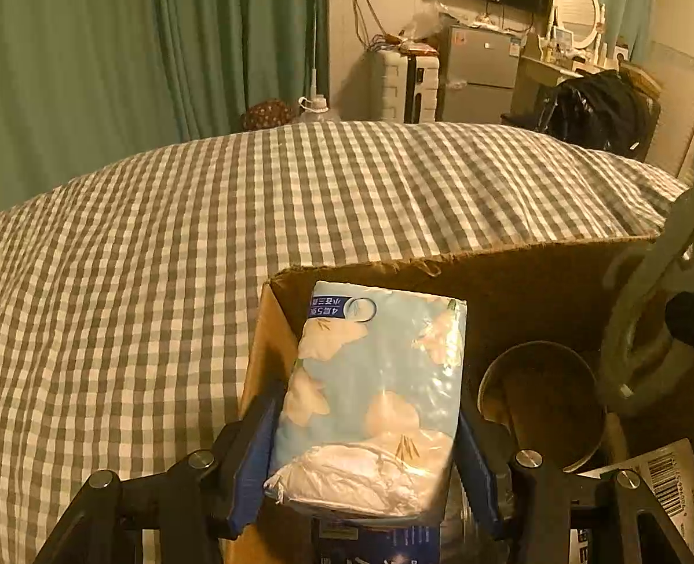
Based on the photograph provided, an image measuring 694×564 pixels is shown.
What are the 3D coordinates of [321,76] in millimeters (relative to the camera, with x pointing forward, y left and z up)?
(1785, 154, 1166)

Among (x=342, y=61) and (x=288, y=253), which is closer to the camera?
(x=288, y=253)

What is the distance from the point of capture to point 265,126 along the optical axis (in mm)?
1798

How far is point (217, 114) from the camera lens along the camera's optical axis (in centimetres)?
187.5

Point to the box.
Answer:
(523, 275)

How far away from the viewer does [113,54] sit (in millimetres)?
998

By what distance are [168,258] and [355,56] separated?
187.2 centimetres

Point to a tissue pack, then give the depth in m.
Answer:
(372, 396), 0.095 m

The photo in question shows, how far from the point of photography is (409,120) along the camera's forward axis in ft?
5.179

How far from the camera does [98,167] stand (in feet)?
3.322

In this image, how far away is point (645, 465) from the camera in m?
0.081

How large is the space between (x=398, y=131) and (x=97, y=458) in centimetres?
47.1

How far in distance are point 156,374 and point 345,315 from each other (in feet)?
0.626

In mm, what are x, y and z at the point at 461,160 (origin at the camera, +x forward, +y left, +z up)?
(370, -127, 138)

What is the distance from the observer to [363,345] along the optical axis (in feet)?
0.340

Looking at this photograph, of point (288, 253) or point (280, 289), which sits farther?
point (288, 253)

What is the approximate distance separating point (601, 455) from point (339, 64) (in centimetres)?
206.6

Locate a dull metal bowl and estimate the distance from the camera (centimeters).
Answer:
(546, 402), 18.0 centimeters

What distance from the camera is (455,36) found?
1328 mm

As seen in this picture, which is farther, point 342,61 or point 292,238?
point 342,61
